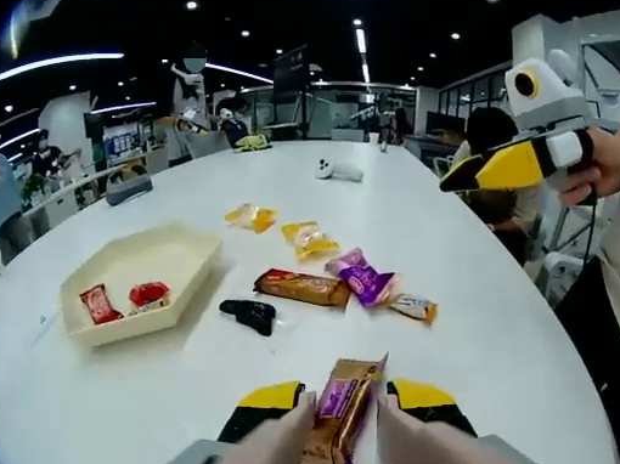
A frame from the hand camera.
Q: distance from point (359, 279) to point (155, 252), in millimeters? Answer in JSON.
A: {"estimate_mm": 271}
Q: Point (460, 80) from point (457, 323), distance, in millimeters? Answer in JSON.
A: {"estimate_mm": 6597}
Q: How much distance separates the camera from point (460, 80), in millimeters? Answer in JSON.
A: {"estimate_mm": 4518}
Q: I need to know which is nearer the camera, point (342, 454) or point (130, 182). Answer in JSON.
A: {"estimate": "point (342, 454)"}
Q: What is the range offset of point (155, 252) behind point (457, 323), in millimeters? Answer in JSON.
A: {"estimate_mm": 123}
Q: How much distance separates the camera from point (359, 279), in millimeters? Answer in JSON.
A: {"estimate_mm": 222}
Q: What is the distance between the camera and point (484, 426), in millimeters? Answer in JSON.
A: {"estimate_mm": 95}
